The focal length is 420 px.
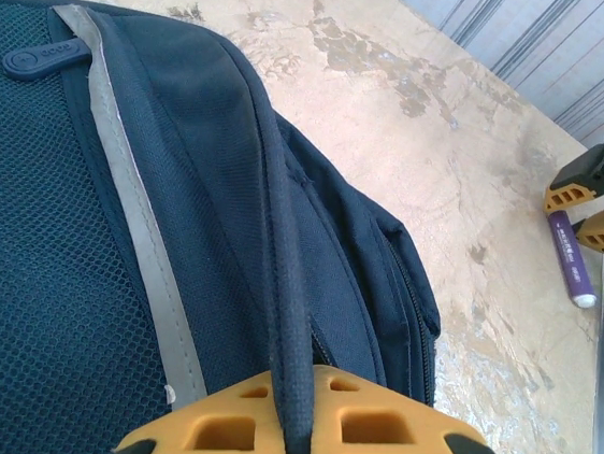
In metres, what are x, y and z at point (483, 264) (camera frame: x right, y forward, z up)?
(0.143, 0.333, -0.029)

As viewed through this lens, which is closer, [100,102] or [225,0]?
[100,102]

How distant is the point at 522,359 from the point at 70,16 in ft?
1.129

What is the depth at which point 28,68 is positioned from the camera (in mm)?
177

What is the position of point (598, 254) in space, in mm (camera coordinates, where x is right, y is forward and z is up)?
(293, 417, -27)

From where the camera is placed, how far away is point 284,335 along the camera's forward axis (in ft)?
0.237

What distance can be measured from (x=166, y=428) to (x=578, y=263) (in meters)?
0.402

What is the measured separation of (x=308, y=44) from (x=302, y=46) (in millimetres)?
11

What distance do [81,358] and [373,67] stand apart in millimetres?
386

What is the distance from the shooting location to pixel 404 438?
6.5 cm

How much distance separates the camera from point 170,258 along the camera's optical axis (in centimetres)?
15.8

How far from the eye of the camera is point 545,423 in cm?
27.2

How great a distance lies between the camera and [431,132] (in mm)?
407

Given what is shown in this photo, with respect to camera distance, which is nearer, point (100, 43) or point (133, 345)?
point (133, 345)

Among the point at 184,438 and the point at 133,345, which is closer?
the point at 184,438

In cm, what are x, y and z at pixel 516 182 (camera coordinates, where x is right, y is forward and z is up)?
(21.5, 42.4, 4.5)

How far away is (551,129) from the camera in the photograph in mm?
532

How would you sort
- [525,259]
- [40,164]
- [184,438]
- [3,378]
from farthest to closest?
[525,259] → [40,164] → [3,378] → [184,438]

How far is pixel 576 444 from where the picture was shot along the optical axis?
0.898 ft

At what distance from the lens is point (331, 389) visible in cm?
7.9

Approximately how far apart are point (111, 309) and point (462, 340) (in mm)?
227

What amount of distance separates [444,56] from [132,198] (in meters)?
0.470

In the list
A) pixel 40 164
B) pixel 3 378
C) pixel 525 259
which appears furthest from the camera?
pixel 525 259
